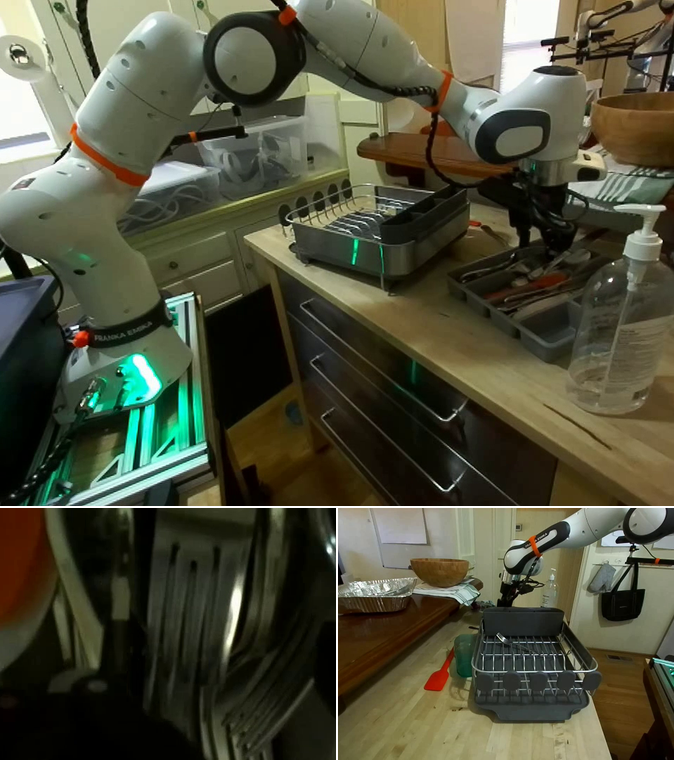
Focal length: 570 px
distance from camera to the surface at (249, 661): 21.0 cm.
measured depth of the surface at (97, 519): 15.9 cm.
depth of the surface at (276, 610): 19.8 cm.
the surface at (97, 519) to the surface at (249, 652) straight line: 7.8 cm.
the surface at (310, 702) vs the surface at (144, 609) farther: The surface at (310, 702).
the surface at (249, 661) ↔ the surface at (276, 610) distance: 2.3 cm.
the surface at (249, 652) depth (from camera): 20.6 cm.
